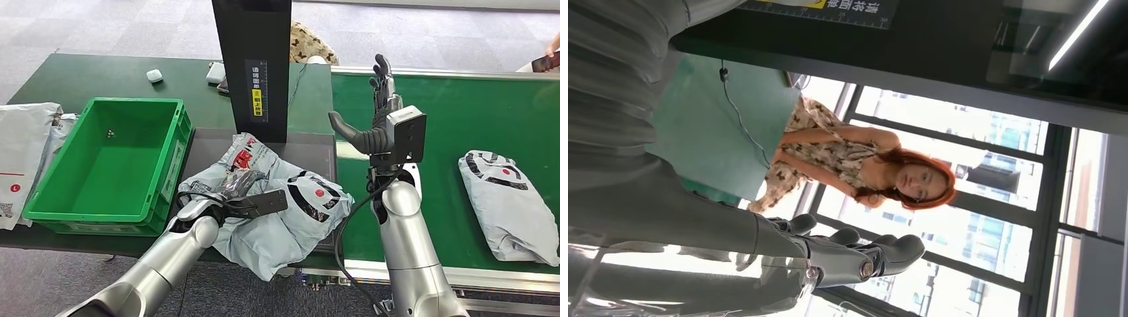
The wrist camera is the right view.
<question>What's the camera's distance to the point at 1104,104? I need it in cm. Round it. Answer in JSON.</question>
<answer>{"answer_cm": 22}</answer>
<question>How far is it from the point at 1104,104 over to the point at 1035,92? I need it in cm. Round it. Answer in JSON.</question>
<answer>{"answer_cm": 5}</answer>
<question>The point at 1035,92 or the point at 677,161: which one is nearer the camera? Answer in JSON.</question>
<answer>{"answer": "point at 1035,92"}</answer>
